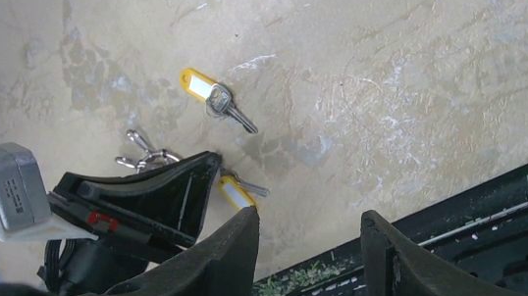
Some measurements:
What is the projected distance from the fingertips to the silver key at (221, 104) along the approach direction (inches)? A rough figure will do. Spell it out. seven inches
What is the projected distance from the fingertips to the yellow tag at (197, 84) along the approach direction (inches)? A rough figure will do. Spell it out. eight inches
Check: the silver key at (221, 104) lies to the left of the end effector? yes
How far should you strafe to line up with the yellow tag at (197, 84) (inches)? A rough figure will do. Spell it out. left: four inches
